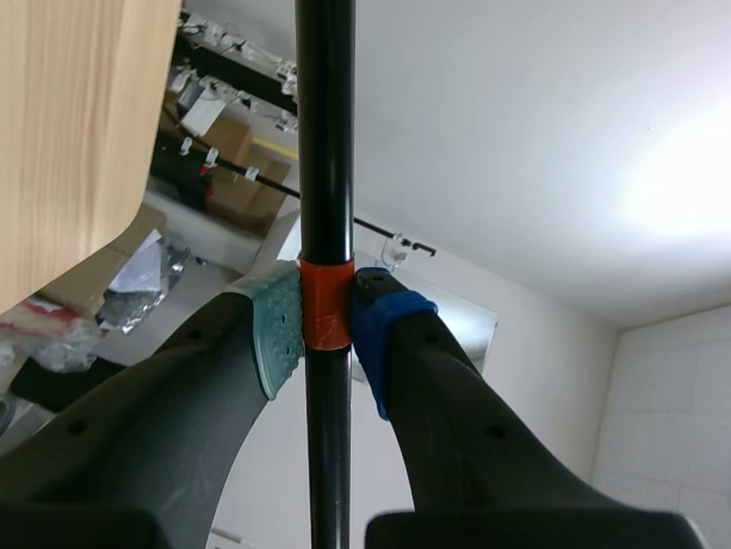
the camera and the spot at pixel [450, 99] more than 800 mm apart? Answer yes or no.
Yes
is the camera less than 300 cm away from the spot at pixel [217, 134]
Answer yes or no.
Yes
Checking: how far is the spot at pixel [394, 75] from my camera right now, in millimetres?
It's roughly 1573 mm from the lens.
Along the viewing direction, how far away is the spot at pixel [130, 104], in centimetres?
36.0 cm.
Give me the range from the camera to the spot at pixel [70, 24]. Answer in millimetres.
Roughly 264 mm.
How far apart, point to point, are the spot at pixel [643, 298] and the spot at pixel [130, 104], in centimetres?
The distance is about 236.3 cm.
